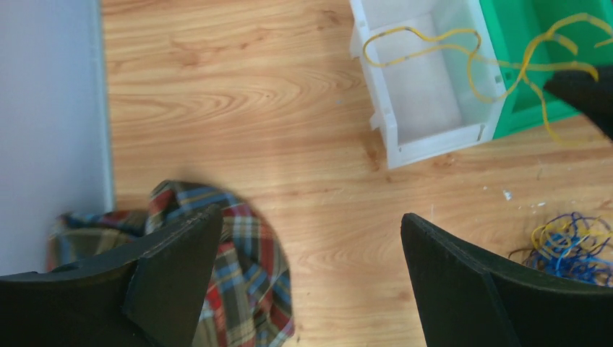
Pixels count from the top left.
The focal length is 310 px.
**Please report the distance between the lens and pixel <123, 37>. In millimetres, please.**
389 millimetres

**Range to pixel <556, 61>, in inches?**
14.3 inches

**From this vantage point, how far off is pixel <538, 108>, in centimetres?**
33.1 centimetres

